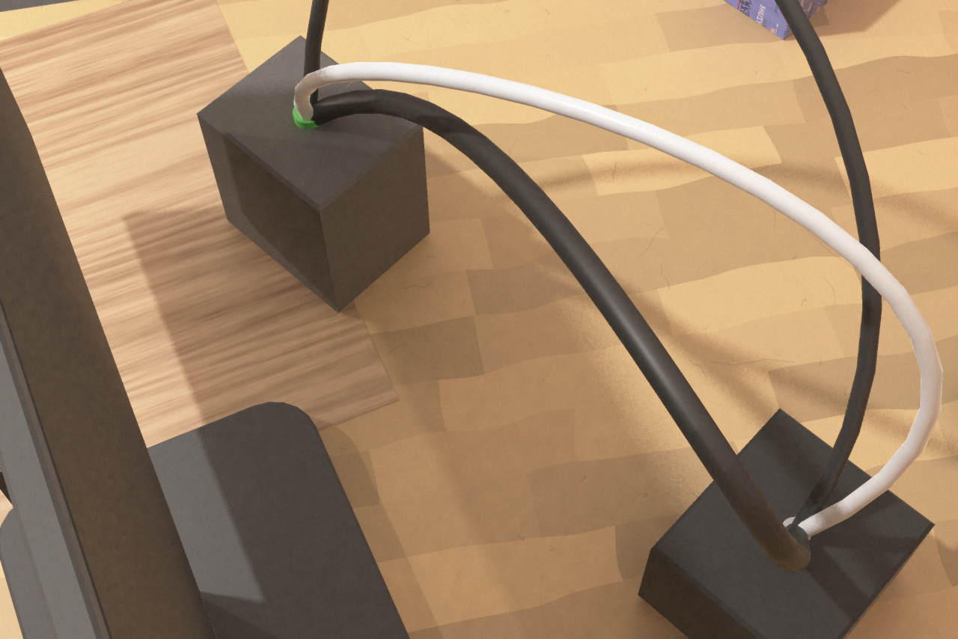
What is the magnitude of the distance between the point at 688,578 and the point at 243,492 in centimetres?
23.1

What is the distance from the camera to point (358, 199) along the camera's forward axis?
69.6 centimetres

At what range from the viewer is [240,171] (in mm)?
717

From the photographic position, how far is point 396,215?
29.09 inches

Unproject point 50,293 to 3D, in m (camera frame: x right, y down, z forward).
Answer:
(-0.132, -0.008, 0.419)

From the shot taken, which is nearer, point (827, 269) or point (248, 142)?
point (248, 142)

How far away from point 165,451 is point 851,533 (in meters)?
0.345

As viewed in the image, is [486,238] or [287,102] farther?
[486,238]

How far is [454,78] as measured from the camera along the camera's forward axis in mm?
538

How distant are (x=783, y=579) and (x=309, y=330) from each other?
0.294m

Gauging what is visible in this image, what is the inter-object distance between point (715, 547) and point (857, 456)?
136mm

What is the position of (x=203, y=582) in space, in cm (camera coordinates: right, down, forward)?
(-13.6, 13.0, 66.9)

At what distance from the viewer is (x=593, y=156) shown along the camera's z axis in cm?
81.5

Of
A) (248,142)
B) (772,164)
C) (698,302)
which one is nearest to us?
(248,142)

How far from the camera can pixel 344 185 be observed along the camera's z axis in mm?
680

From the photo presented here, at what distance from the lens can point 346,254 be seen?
0.722m

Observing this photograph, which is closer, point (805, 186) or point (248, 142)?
point (248, 142)

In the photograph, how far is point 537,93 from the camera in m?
0.516

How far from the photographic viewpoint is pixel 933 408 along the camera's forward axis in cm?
51.7

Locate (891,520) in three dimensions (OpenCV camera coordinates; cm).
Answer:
(19.0, 9.2, 62.4)

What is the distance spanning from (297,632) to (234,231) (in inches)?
9.74

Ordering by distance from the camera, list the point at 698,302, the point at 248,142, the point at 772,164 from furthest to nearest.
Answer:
the point at 772,164 > the point at 698,302 > the point at 248,142

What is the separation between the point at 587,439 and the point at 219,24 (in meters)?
0.369
